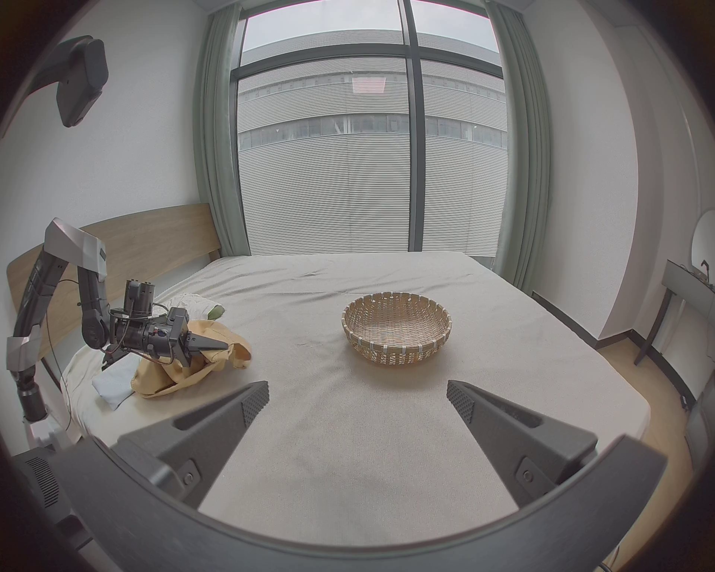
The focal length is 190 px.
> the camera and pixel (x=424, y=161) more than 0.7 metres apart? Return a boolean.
True
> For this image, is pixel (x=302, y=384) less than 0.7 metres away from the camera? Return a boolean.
True
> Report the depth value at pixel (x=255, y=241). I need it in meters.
1.502 metres
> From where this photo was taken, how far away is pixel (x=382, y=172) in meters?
1.300 metres
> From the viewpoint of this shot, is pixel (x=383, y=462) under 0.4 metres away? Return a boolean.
True
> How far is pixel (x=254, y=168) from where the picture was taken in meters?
1.288 metres
